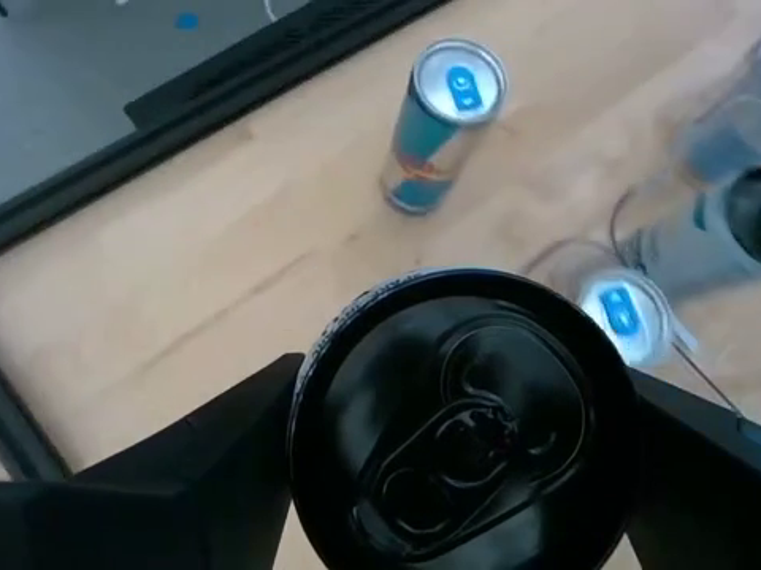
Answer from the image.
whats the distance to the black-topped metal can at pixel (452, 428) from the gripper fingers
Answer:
My estimate: 0.034 m.
